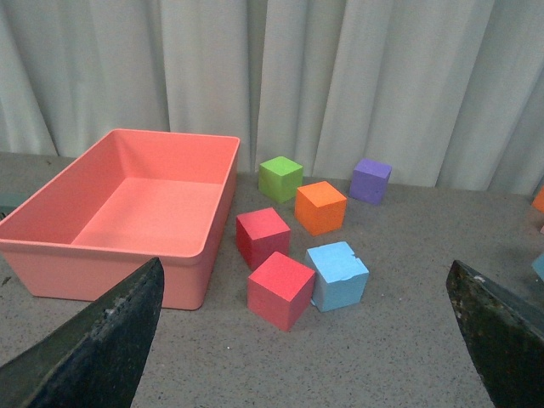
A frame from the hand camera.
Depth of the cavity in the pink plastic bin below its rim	4.0 inches
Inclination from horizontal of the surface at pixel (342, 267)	2°
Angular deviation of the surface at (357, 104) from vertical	4°
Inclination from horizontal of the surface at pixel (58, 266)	84°
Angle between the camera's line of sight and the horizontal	33°
